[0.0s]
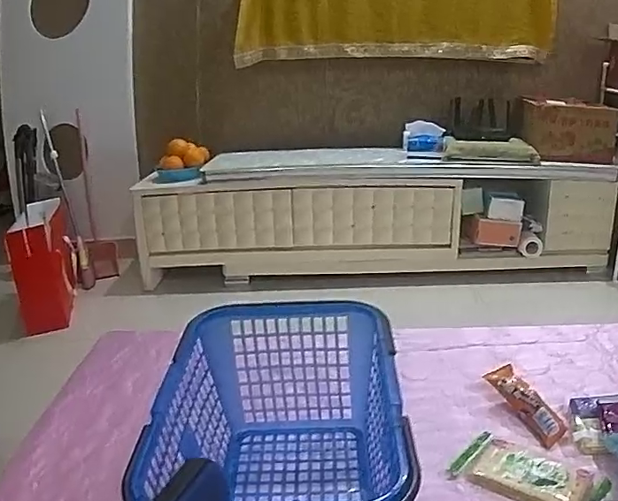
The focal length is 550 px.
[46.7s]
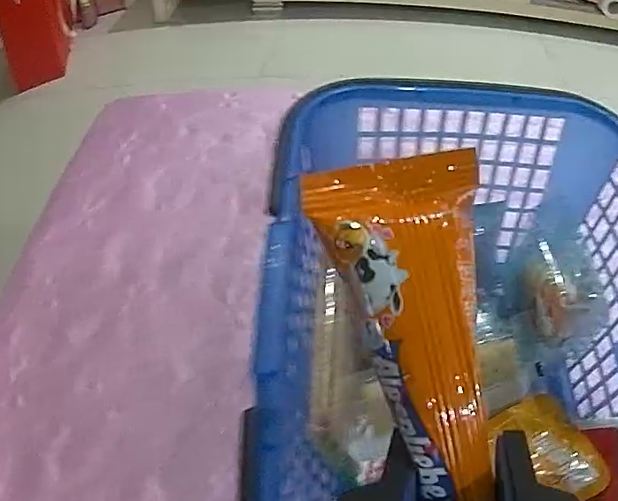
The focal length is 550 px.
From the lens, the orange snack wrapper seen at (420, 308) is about 0.10 meters away.
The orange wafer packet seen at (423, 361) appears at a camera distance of 0.10 meters.
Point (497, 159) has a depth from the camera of 0.28 meters.
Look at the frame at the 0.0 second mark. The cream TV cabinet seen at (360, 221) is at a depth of 1.82 meters.
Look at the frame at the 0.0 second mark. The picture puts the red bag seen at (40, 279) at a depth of 1.65 meters.
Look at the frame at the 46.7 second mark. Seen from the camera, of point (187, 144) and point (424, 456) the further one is point (187, 144).
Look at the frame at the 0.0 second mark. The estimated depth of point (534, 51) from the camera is 1.81 meters.
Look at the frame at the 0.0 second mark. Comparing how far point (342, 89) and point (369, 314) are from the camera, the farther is point (342, 89).
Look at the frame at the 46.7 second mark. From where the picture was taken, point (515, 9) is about 1.43 meters away.
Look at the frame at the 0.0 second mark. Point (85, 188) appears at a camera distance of 2.17 meters.
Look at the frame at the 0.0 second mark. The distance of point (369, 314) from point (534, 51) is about 1.74 meters.
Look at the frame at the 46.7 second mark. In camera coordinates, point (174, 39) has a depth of 1.48 meters.
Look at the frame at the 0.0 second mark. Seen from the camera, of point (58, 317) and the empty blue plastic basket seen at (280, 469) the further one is point (58, 317).
